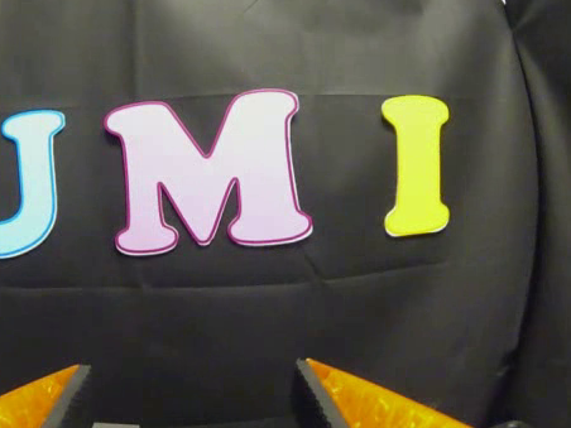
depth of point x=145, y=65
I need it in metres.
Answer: From the lens, point x=145, y=65 is about 0.648 metres away.
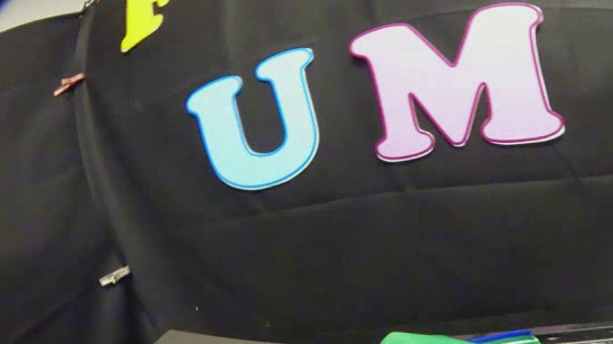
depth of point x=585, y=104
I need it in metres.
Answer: From the lens, point x=585, y=104 is about 0.547 metres away.
